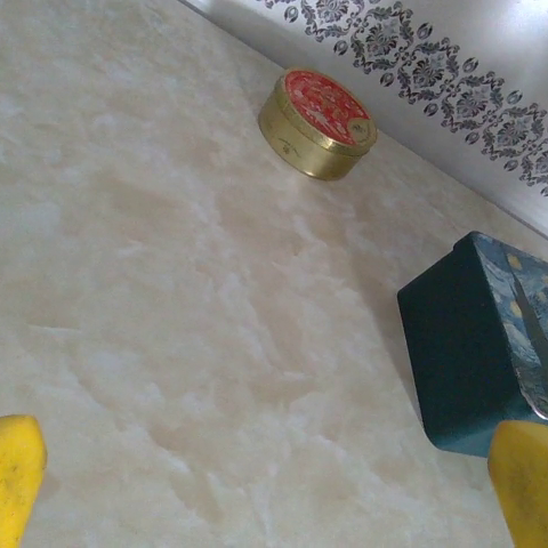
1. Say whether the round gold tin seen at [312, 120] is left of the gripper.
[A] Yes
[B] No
B
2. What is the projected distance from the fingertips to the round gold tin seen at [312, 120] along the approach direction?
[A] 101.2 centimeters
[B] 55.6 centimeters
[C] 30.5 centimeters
C
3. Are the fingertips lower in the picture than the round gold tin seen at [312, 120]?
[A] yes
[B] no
A
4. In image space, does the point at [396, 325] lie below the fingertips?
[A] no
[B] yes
A
